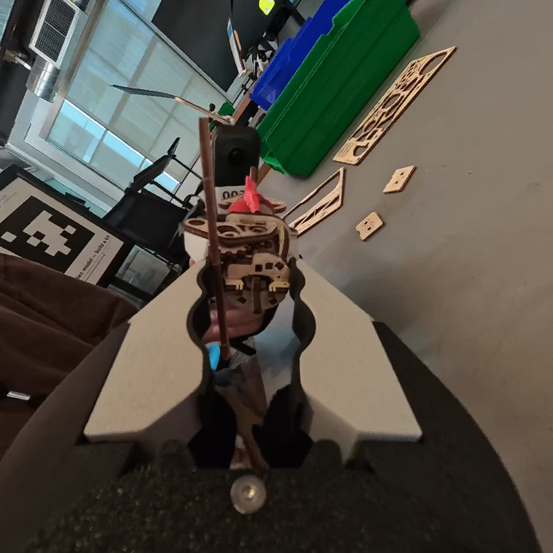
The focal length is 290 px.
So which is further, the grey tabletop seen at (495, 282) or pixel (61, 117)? Pixel (61, 117), by depth.
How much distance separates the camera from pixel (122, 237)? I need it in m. Maybe 0.758 m.
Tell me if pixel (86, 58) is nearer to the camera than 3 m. No.
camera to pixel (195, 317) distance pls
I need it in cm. Somewhere near 9.6 cm.
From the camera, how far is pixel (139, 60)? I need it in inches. Pixel (139, 60) sits about 170.8 in away.
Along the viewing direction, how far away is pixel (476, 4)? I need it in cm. Somewhere near 41.1 cm.
